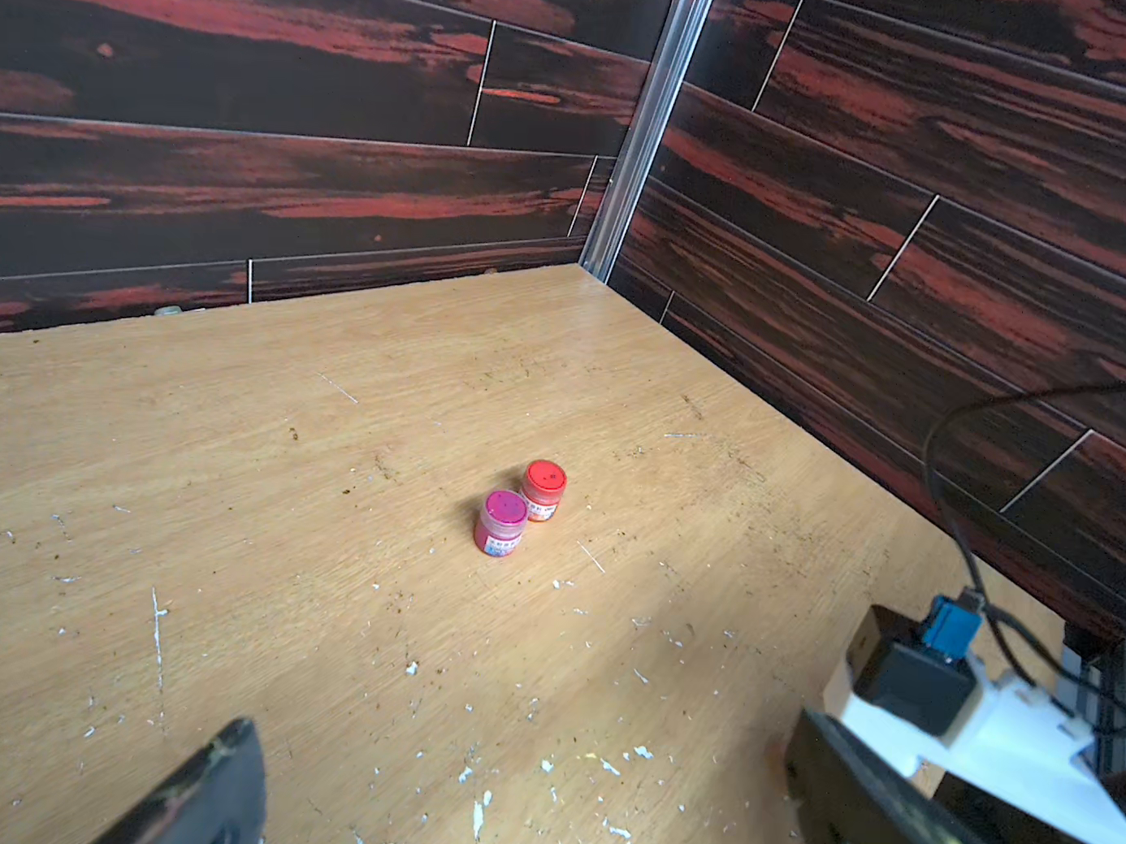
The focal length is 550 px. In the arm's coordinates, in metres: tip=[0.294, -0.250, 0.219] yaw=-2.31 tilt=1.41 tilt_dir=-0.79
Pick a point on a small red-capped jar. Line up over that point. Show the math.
Small red-capped jar: at (542, 478)
Spot straight below the gripper: below the picture
Offset right in the picture ≈ 0.063 m
Offset up in the picture ≈ 0.266 m
Picture right, in the arm's axes = (cos(yaw), sin(yaw)) = (cos(-2.31), sin(-2.31)) = (-0.674, -0.739)
Picture up, in the arm's axes = (-sin(yaw), cos(yaw)) = (0.739, -0.674)
Move = offset right × picture right + offset up × picture up = 0.063 × (-0.674, -0.739) + 0.266 × (0.739, -0.674) = (0.154, -0.226) m
Target = tip + move = (0.294, -0.250) + (0.154, -0.226) = (0.448, -0.476) m
Length of the move = √(0.154² + (-0.226)²) = 0.273 m
Lined up to begin with (within 0.02 m)? 0.273 ≥ 0.02, so no
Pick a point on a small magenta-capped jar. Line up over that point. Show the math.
Small magenta-capped jar: at (504, 512)
Spot straight below the gripper: below the picture
Offset right in the picture ≈ 0.035 m
Offset up in the picture ≈ 0.224 m
Picture right, in the arm's axes = (cos(yaw), sin(yaw)) = (cos(-2.31), sin(-2.31)) = (-0.674, -0.739)
Picture up, in the arm's axes = (-sin(yaw), cos(yaw)) = (0.739, -0.674)
Move = offset right × picture right + offset up × picture up = 0.035 × (-0.674, -0.739) + 0.224 × (0.739, -0.674) = (0.142, -0.177) m
Target = tip + move = (0.294, -0.250) + (0.142, -0.177) = (0.436, -0.427) m
Length of the move = √(0.142² + (-0.177)²) = 0.227 m
Lined up to begin with (within 0.02 m)? 0.227 ≥ 0.02, so no
